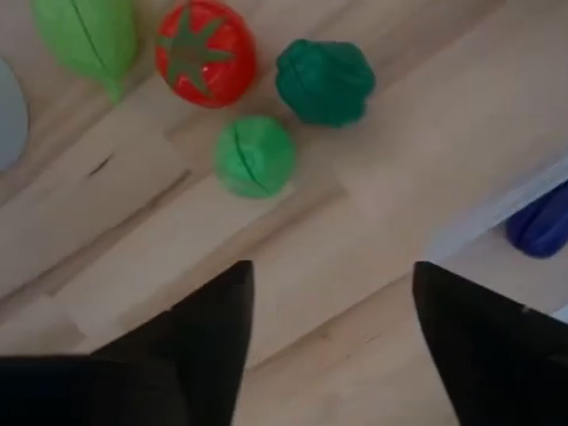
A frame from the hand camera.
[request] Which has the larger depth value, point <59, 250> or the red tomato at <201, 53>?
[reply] point <59, 250>
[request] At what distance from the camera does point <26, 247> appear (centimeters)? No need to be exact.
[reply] Roughly 29 centimeters.
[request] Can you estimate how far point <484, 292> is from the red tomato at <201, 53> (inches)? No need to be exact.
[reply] The distance is about 7 inches.
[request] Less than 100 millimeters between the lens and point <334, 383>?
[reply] No
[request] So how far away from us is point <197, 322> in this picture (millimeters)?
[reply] The camera is 70 millimeters from point <197, 322>.
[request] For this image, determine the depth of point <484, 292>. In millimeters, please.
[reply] Somewhere near 81 millimeters.
